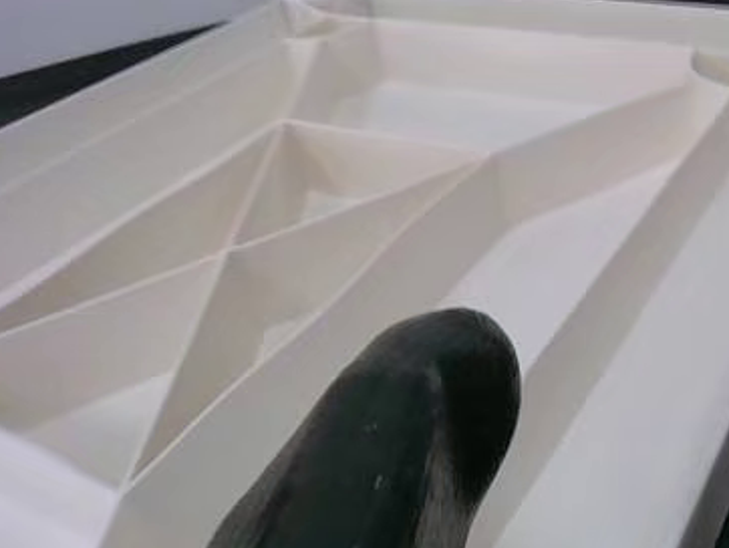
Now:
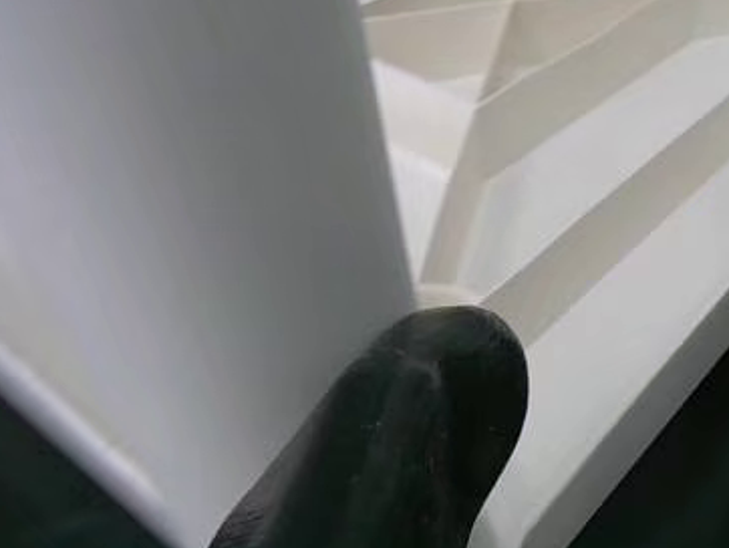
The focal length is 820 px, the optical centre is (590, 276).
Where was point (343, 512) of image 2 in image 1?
on the gripper
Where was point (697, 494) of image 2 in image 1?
out of view
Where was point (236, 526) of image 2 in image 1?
on the gripper
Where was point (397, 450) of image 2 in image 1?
on the gripper
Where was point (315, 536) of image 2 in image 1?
on the gripper
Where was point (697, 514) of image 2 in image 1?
out of view
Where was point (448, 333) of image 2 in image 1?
on the gripper
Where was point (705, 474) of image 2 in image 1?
out of view
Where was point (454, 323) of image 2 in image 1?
on the gripper
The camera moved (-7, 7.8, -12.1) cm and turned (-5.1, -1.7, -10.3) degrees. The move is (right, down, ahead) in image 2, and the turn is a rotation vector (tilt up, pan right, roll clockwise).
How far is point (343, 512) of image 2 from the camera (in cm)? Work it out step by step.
Same point in image 1: it moves with the camera, so can't triangulate
Depth by eye ≈ 6.0 cm
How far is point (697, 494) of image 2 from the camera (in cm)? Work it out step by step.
Same point in image 1: out of view, so can't triangulate
Depth by eye ≈ 21.0 cm
